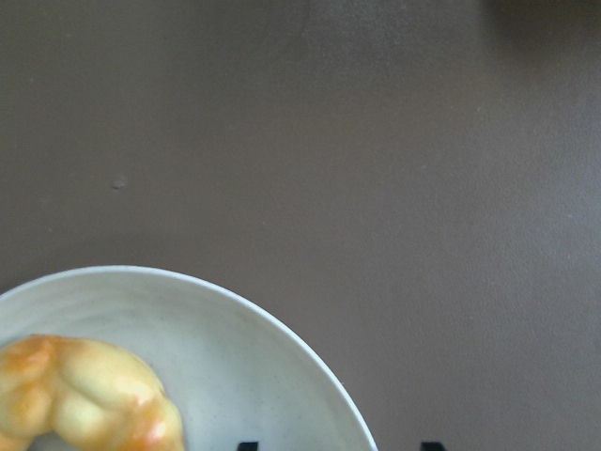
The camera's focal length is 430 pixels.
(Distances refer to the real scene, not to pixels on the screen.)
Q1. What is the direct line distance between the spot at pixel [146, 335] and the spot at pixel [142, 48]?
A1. 12.4 centimetres

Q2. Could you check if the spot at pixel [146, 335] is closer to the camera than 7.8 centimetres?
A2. no

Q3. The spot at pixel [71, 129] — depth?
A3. 19.1 centimetres

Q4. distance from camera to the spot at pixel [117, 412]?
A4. 15.9 centimetres

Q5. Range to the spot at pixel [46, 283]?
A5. 16.7 centimetres

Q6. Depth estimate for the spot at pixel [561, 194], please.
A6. 17.1 centimetres

